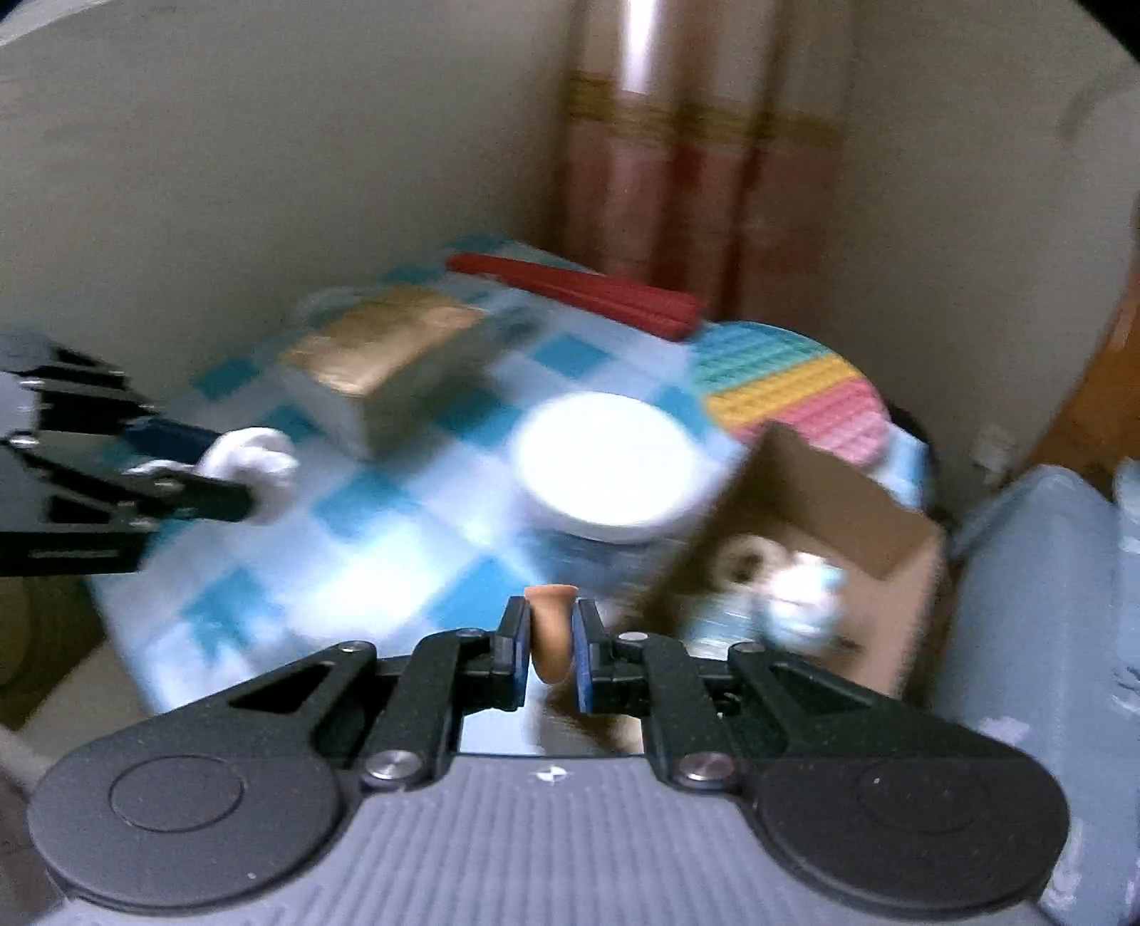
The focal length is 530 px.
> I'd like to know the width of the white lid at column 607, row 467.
0.096 m
